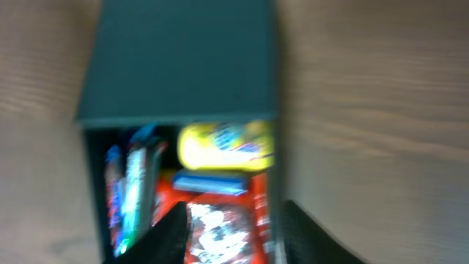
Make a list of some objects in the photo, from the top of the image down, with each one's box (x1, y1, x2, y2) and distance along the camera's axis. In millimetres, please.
- dark green box: [78, 0, 278, 263]; 232 mm
- yellow container: [178, 121, 273, 171]; 233 mm
- green marker: [120, 148, 146, 254]; 256 mm
- blue eraser: [173, 169, 248, 196]; 250 mm
- red packet: [186, 194, 267, 264]; 247 mm

